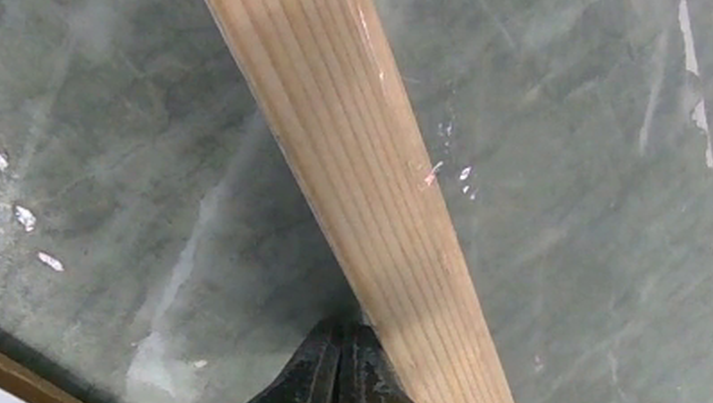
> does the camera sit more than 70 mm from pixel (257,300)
yes
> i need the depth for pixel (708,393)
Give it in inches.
8.0
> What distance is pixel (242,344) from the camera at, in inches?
5.7
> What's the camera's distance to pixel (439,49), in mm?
122
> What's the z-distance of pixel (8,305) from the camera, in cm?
12.5
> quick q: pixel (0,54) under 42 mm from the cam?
no
